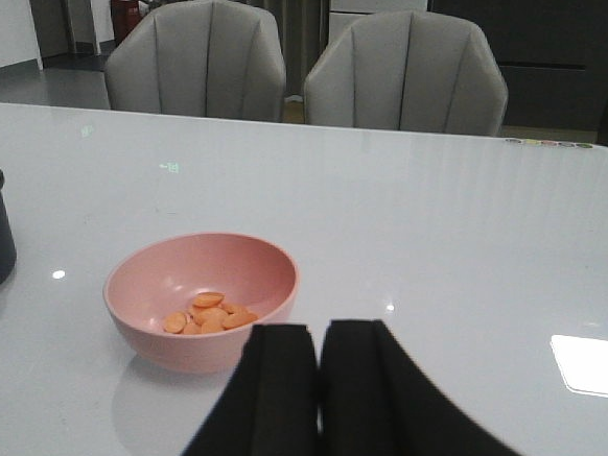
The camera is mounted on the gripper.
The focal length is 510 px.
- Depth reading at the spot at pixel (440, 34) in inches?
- 46.6 inches
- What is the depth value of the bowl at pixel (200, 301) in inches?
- 16.1 inches
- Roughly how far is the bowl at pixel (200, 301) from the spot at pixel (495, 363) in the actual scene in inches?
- 9.0 inches
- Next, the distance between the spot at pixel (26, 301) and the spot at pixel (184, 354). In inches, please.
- 7.4 inches
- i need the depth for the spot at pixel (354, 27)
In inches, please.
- 47.6 inches
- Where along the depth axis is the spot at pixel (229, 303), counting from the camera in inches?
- 16.5 inches
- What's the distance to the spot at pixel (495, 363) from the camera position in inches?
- 14.7 inches
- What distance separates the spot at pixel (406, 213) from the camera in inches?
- 23.4 inches
